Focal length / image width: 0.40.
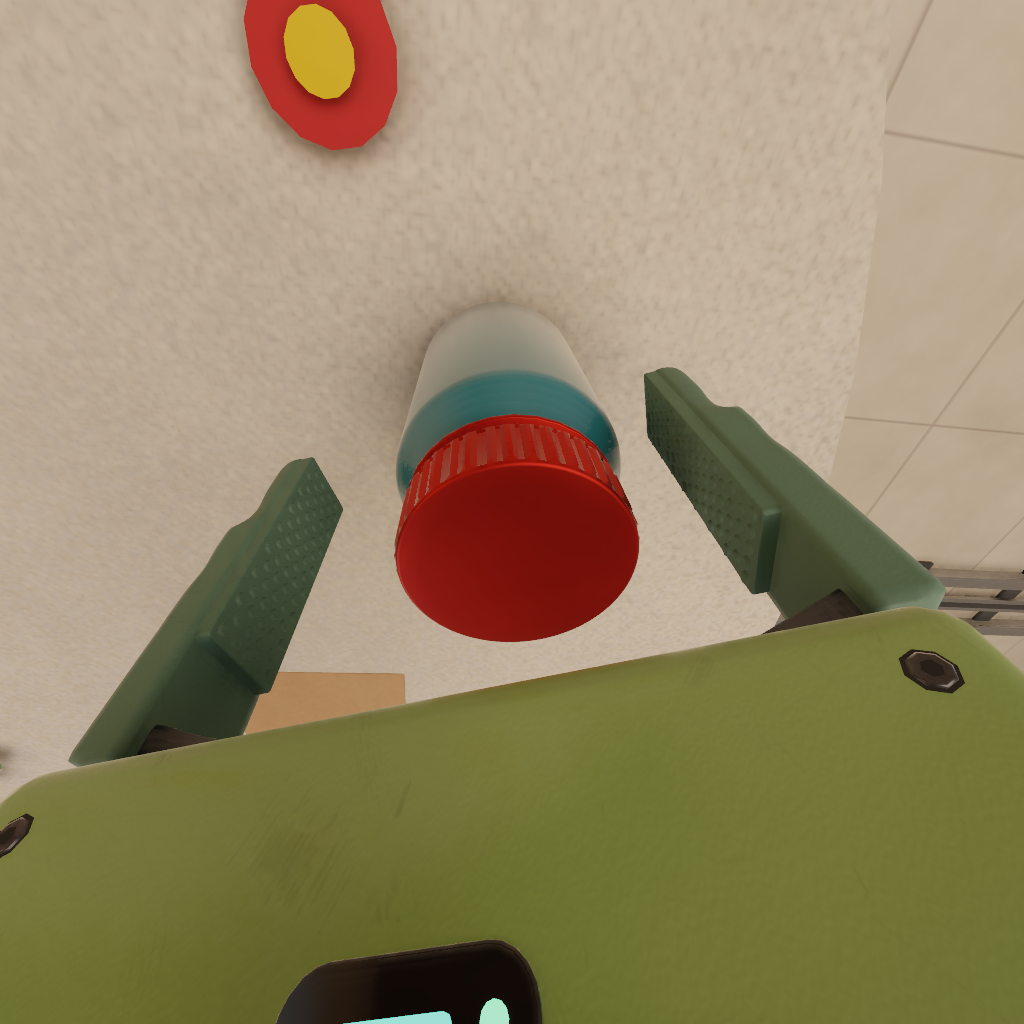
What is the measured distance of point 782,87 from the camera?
0.151 m

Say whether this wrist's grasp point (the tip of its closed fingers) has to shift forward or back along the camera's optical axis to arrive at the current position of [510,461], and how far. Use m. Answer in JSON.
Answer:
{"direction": "back", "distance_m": 0.052}

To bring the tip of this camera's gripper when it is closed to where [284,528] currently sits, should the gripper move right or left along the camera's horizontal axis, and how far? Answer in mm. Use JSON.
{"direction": "left", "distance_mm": 50}

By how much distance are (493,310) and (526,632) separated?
0.400ft

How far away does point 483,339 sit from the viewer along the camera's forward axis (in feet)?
0.473

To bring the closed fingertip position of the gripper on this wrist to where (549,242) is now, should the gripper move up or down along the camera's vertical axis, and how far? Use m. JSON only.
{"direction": "up", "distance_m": 0.083}

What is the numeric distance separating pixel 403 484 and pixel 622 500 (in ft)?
0.213

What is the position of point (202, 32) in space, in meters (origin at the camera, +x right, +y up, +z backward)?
(-0.093, 0.144, -0.135)

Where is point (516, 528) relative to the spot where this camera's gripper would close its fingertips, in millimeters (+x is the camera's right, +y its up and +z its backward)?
(11, -25, 43)

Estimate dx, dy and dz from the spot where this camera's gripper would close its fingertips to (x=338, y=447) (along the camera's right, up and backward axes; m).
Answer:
(-0.075, 0.011, -0.075)

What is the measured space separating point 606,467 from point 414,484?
0.047 m

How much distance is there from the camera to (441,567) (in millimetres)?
108

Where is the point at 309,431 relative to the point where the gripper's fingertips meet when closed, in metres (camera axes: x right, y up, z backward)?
(-0.087, 0.017, -0.069)

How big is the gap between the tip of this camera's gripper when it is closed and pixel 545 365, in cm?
3.3

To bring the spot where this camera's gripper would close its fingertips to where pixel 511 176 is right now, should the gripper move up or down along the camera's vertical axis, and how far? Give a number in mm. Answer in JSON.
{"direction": "up", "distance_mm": 99}

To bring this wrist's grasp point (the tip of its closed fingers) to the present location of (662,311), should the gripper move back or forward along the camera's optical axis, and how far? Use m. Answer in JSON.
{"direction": "forward", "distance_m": 0.047}

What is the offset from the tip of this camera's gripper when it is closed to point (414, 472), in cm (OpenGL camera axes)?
(-1.6, -1.1, 2.8)

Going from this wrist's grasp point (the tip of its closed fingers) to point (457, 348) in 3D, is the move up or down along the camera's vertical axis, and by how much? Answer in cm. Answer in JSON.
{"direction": "up", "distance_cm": 3.2}

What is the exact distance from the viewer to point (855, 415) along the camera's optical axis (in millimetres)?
1080

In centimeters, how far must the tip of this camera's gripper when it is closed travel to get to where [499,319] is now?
5.2
